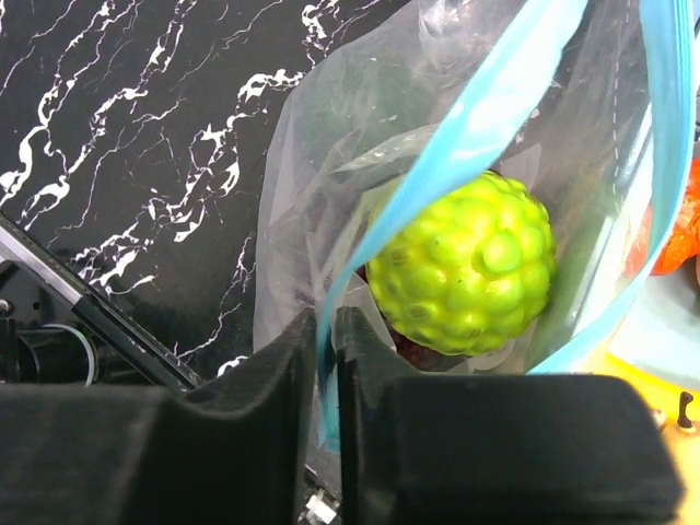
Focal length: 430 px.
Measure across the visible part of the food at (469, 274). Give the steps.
True size: about 7.0 cm
Edge pixels: (402, 334), (545, 208)
Size in pixels = sqrt((545 - 402)^2 + (334 - 208)^2) = 191 px
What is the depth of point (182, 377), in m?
0.324
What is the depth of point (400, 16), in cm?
32.5
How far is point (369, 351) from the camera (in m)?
0.099
